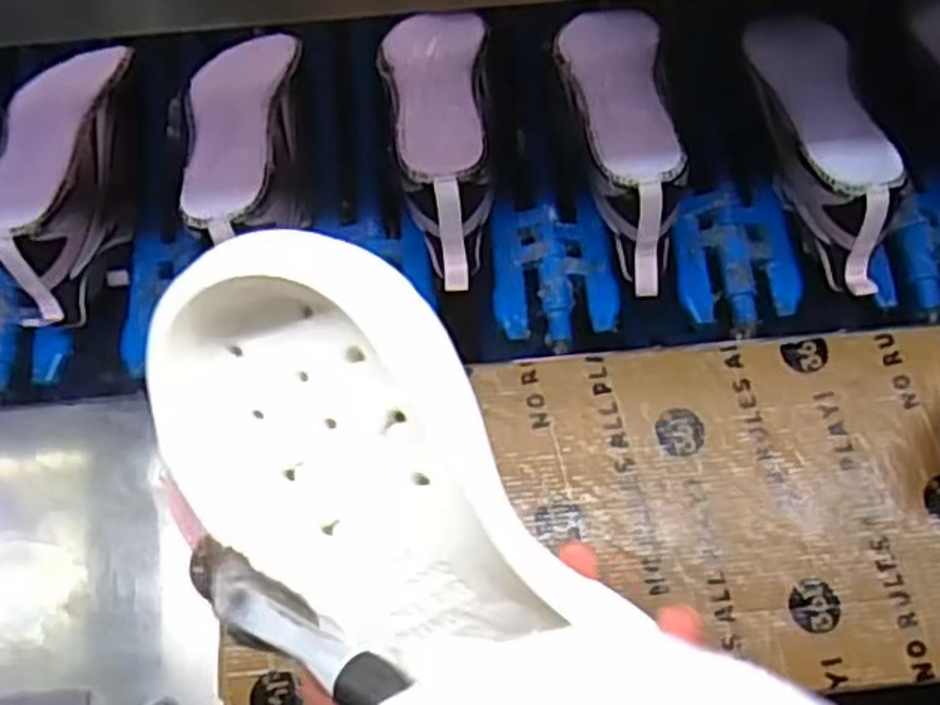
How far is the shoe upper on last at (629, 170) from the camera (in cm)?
67.0
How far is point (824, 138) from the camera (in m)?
0.611
